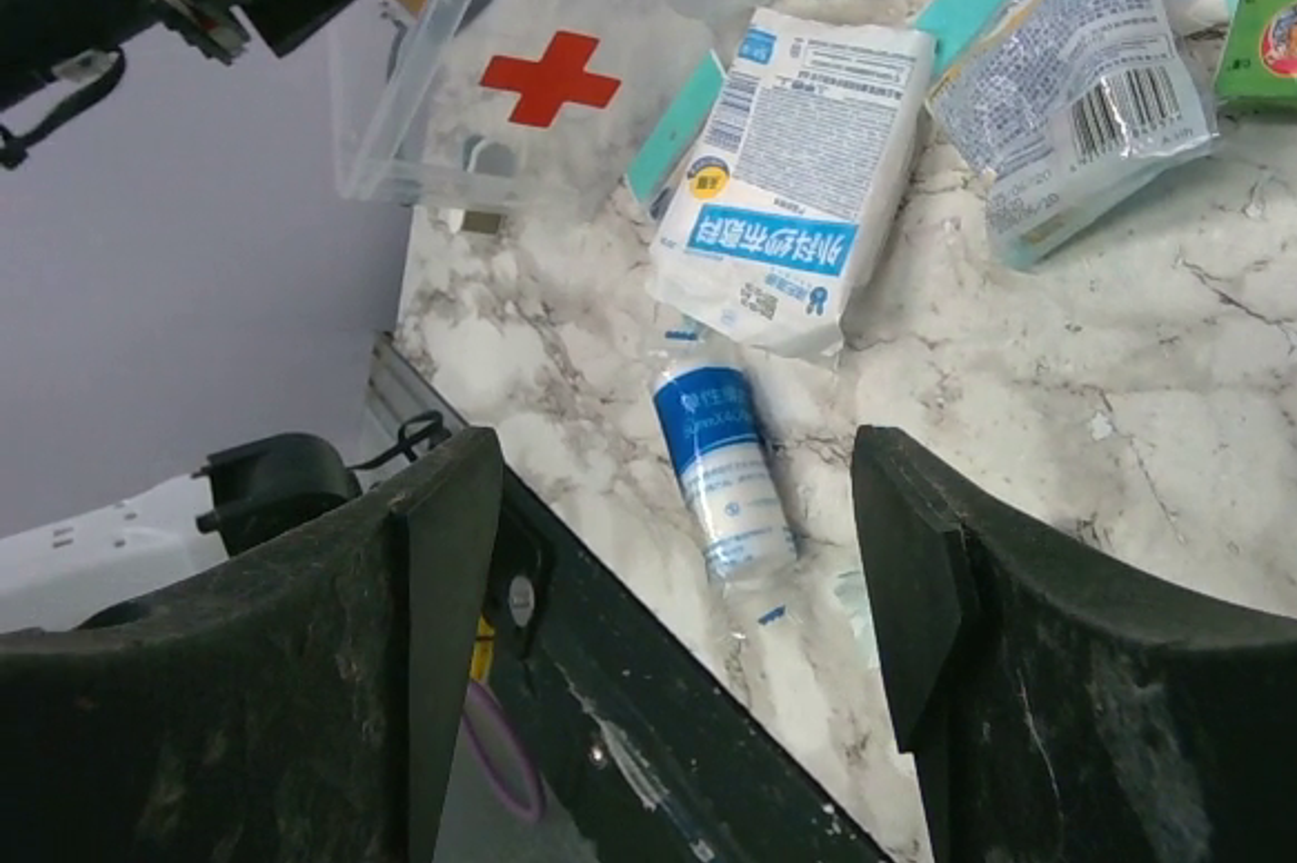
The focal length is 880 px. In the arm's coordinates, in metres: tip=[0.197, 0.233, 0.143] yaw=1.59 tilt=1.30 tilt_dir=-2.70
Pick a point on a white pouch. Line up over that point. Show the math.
White pouch: at (779, 219)
Going straight down, the gripper lands at: (1100, 459)
Offset right in the image ≈ -0.089 m
Offset up in the image ≈ 0.084 m
Image right, in the arm's axes = (cos(yaw), sin(yaw)) = (cos(1.59), sin(1.59)) = (-0.019, 1.000)
Image up, in the arm's axes = (-sin(yaw), cos(yaw)) = (-1.000, -0.019)
Move = offset right · image right + offset up · image up = -0.089 · (-0.019, 1.000) + 0.084 · (-1.000, -0.019) = (-0.082, -0.091) m
Goal = tip + move = (0.197, 0.233) + (-0.082, -0.091) = (0.115, 0.142) m
Length of the move = √((-0.082)² + (-0.091)²) = 0.122 m
Already lined up (within 0.02 m)? 0.122 ≥ 0.02, so no
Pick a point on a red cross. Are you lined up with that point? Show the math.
Red cross: at (550, 81)
Going straight down, the gripper lands at: (1100, 459)
Offset right in the image ≈ -0.175 m
Offset up in the image ≈ 0.156 m
Image right, in the arm's axes = (cos(yaw), sin(yaw)) = (cos(1.59), sin(1.59)) = (-0.019, 1.000)
Image up, in the arm's axes = (-sin(yaw), cos(yaw)) = (-1.000, -0.019)
Move = offset right · image right + offset up · image up = -0.175 · (-0.019, 1.000) + 0.156 · (-1.000, -0.019) = (-0.153, -0.178) m
Goal = tip + move = (0.197, 0.233) + (-0.153, -0.178) = (0.044, 0.055) m
Length of the move = √((-0.153)² + (-0.178)²) = 0.235 m
Lined up (within 0.02 m)? 0.235 ≥ 0.02, so no
